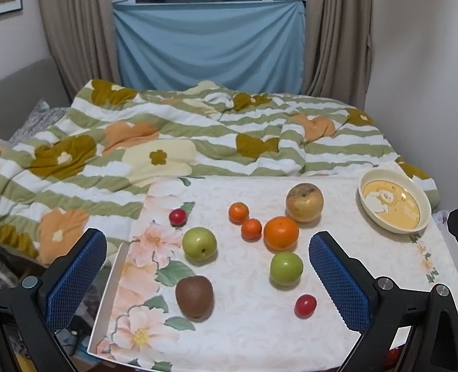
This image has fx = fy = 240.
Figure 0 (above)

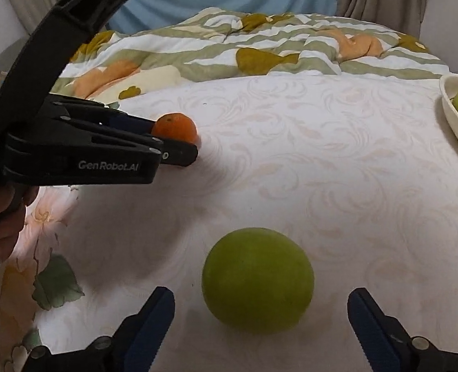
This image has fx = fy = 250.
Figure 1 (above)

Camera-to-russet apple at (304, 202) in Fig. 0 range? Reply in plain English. About 16.0 inches from the camera.
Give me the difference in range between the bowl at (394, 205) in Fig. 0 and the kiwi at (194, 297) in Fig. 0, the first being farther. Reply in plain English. Roughly 6.2 inches.
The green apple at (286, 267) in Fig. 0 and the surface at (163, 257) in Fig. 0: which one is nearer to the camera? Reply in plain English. Should be the green apple at (286, 267) in Fig. 0.
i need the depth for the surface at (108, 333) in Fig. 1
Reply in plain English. 5.1 inches from the camera.
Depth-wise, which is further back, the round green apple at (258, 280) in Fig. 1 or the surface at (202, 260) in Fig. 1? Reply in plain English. It would be the surface at (202, 260) in Fig. 1.
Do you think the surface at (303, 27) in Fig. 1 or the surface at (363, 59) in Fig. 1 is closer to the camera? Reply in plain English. That would be the surface at (363, 59) in Fig. 1.
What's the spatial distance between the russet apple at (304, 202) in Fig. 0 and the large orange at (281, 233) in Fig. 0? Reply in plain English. Estimated: 2.9 inches.
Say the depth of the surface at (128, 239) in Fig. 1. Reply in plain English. 6.7 inches or so.
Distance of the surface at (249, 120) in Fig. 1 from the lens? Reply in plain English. It's roughly 8.7 inches from the lens.
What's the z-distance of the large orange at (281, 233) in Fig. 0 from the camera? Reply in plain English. The camera is 14.7 inches from the large orange at (281, 233) in Fig. 0.
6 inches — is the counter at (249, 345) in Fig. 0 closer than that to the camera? no
